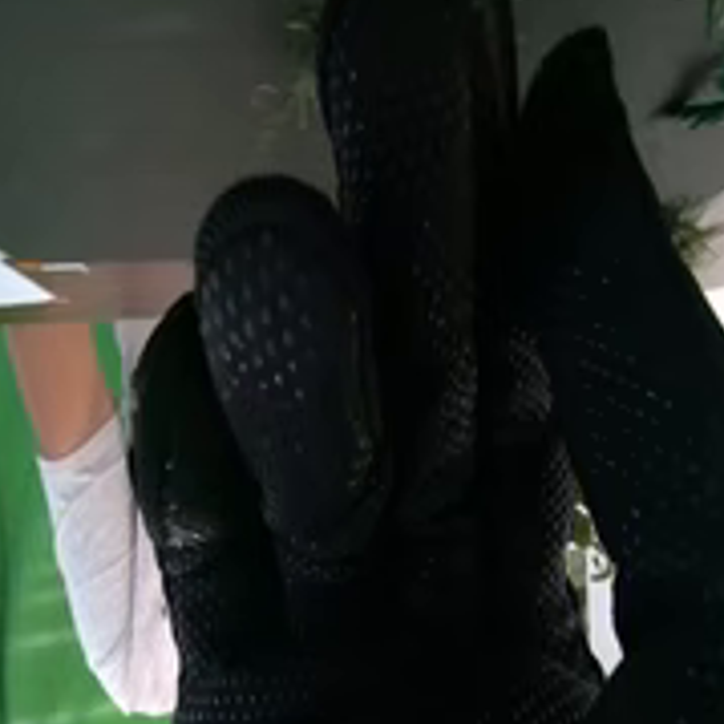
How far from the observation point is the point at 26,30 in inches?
5.23

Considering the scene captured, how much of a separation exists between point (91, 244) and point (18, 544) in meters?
1.249

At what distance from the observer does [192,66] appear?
147 millimetres

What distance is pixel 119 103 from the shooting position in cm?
16.2

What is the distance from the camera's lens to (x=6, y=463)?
1226 mm

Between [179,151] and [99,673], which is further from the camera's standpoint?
[99,673]

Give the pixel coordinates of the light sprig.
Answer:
[693, 232]

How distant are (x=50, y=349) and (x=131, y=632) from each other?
0.265 m

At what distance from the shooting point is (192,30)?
0.444 feet

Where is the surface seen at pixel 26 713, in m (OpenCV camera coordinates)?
(-0.869, 0.515, 1.206)

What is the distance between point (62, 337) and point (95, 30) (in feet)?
1.655

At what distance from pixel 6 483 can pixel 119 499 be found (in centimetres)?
82.2

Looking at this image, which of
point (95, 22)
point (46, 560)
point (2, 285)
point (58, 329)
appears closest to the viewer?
point (95, 22)

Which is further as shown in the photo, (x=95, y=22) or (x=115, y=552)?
(x=115, y=552)

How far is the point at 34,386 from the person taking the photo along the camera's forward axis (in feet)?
1.828

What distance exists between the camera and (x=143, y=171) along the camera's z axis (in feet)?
0.662

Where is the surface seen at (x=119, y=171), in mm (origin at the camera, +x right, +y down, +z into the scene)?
(-103, -46, 201)

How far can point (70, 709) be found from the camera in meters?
1.232
